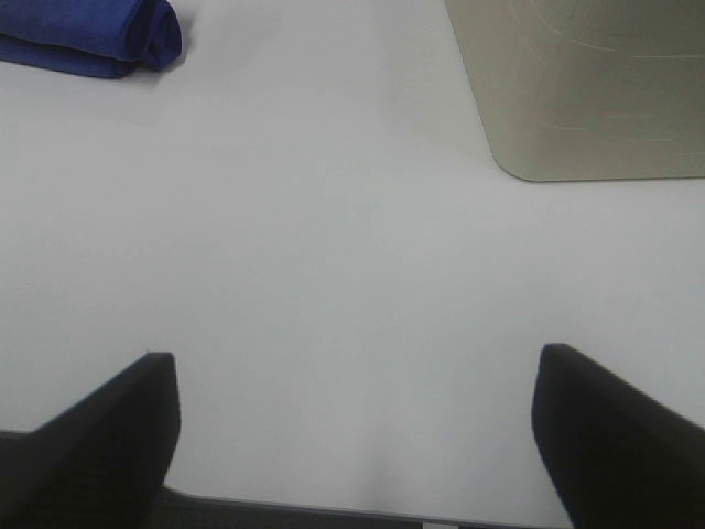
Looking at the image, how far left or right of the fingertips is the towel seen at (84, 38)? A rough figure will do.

left 20 cm

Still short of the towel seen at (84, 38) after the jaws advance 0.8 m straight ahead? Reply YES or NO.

NO

